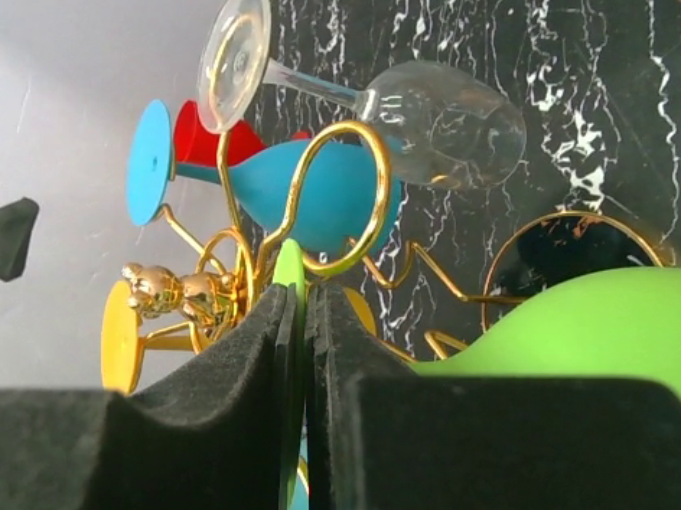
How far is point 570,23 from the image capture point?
17.83 inches

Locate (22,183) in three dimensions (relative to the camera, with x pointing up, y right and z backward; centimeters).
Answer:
(9.9, -44.2, -77.3)

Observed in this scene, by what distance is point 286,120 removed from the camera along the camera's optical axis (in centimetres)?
81.8

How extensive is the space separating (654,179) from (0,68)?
2.649ft

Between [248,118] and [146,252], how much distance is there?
10.65 inches

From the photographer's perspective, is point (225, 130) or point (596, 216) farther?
point (596, 216)

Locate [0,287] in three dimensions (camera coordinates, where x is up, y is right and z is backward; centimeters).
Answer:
(-4.4, -45.8, -75.5)

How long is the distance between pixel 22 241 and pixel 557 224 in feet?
1.400

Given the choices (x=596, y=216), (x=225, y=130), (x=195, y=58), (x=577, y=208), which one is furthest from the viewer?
(x=195, y=58)

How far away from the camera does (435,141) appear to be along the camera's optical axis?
29.5cm

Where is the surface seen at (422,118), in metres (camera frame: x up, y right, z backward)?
(0.070, 0.042, -0.291)

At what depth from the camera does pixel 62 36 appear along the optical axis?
2.652 feet

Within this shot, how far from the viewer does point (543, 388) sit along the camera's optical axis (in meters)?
0.034

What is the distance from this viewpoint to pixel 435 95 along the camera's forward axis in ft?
0.951

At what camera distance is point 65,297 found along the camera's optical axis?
80.3cm

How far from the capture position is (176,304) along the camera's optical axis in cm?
24.7

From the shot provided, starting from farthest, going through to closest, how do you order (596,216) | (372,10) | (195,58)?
(195,58), (372,10), (596,216)

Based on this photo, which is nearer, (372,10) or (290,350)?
(290,350)

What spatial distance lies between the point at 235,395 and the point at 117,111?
0.879 m

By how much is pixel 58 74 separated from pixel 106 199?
0.193 metres

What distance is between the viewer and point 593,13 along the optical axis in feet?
1.434

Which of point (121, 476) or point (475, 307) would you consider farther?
point (475, 307)
